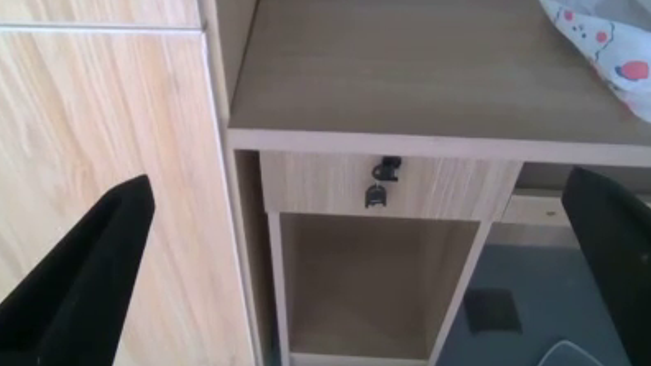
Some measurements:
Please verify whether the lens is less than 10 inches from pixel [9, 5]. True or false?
False.
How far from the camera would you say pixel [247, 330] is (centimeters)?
That's 85.3 centimeters.
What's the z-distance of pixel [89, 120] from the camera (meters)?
Around 0.551 meters.
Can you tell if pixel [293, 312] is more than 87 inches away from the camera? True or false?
False.
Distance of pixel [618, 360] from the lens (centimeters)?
Looks like 113.1 centimeters.
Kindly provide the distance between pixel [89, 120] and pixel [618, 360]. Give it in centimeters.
I'd say 112.1 centimeters.
